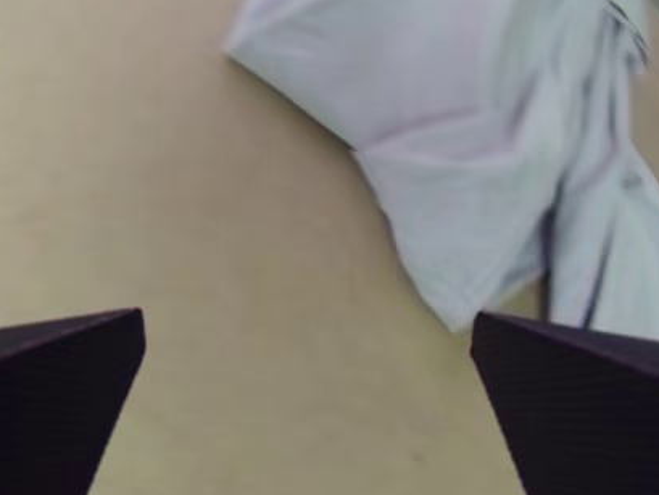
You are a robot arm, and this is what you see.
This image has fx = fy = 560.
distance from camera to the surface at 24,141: 0.27 meters
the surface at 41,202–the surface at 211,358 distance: 0.12 meters
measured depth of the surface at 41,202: 0.26 meters
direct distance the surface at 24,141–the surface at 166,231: 0.10 meters
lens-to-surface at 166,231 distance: 0.28 meters
